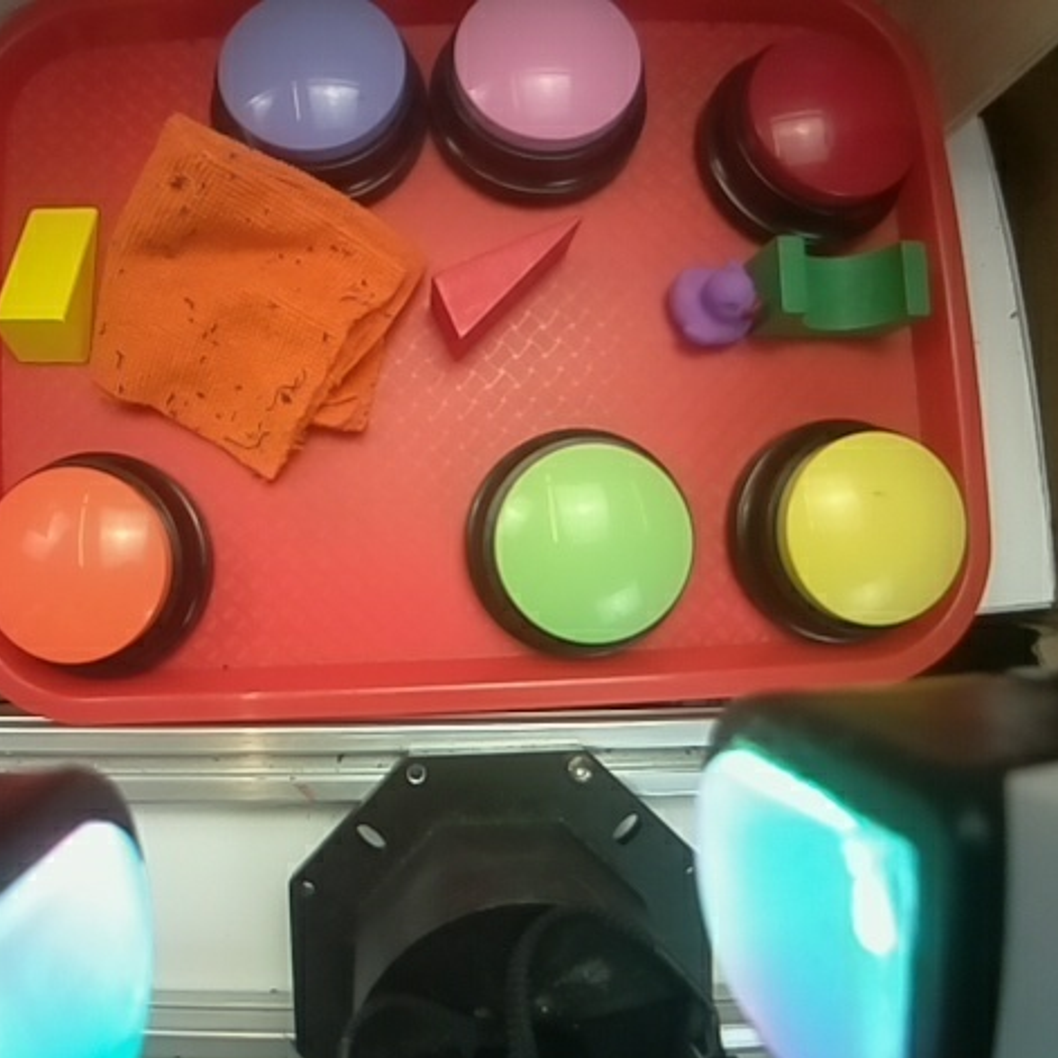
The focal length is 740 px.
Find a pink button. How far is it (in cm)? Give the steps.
Position in the image: (549, 68)
Opposite edges: (457, 75), (641, 75)
Size in the image = 641 - 457 = 184 px
True size: about 7.0 cm
Distance = focal length * true size / size in the image = 740 * 7.0 / 184 = 28.2 cm
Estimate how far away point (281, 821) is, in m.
0.285
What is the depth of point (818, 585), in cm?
26.2
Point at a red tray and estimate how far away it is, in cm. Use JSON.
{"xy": [344, 616], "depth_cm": 29.0}
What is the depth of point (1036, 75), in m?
0.295
